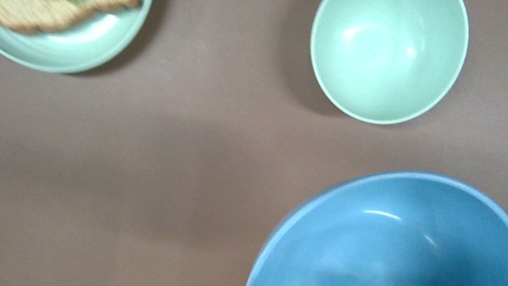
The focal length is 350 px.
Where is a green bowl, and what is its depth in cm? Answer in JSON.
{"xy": [389, 39], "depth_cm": 33.8}
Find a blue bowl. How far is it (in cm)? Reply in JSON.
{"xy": [403, 270], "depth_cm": 19.1}
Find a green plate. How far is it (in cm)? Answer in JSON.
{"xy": [79, 48], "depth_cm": 34.3}
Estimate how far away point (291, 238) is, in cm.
18.2
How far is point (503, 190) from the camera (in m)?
0.39
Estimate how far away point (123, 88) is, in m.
0.36
